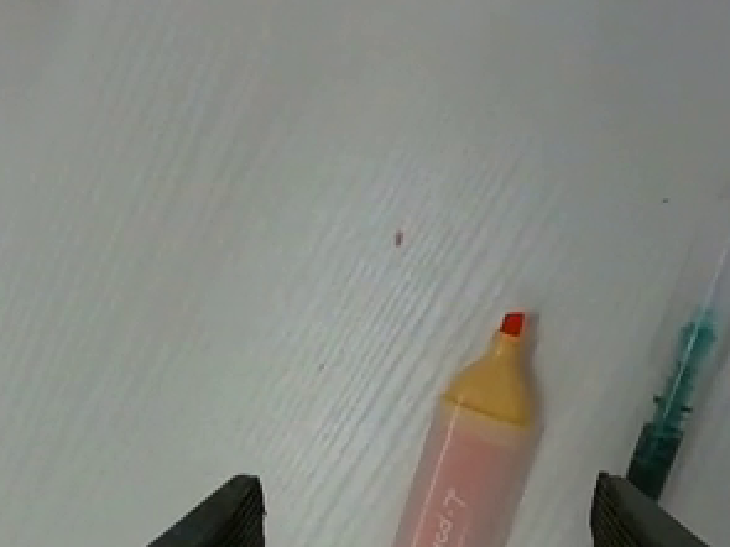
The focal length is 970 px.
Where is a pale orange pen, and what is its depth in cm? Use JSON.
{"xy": [454, 533], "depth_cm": 24.1}
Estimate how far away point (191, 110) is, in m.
0.266
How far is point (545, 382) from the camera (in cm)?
24.3
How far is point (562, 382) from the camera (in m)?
0.242
